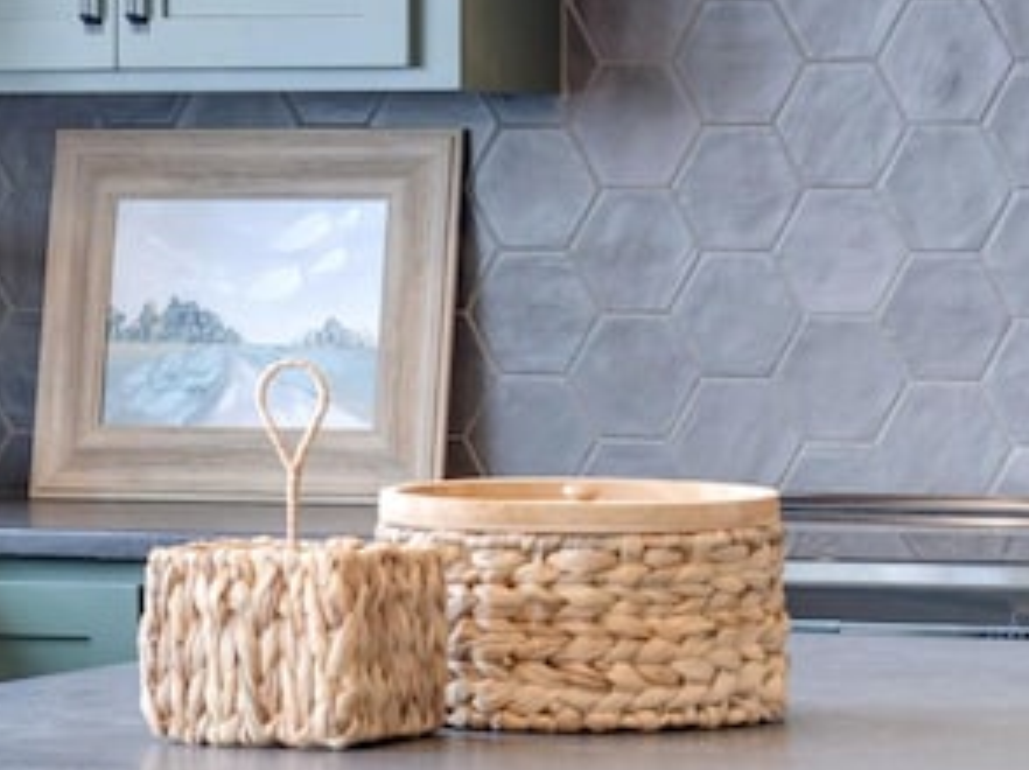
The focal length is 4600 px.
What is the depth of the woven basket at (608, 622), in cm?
295.5
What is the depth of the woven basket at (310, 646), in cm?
285.2
